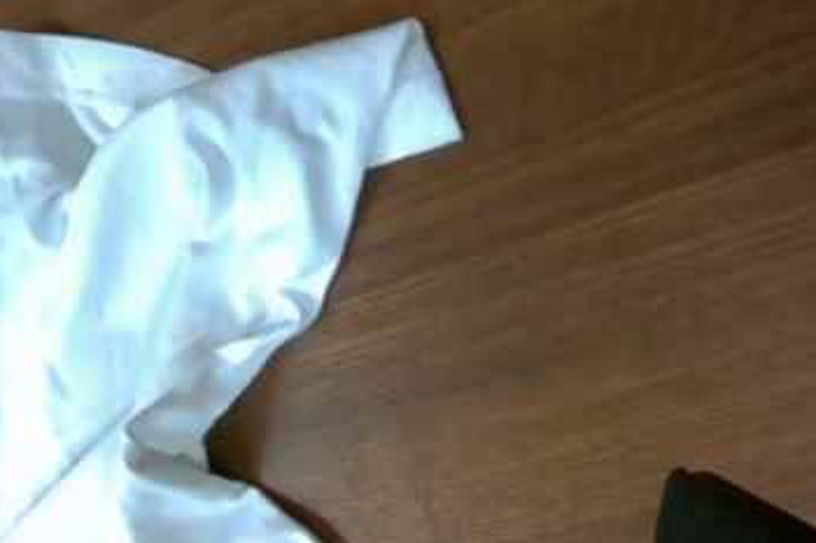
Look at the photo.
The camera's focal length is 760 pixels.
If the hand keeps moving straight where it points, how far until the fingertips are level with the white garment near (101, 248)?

The white garment near (101, 248) is 19.8 centimeters ahead.

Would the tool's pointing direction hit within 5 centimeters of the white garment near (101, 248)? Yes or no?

no

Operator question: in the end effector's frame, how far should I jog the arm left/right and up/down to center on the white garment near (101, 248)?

You'd move 8.6 centimeters left and 6.2 centimeters down.

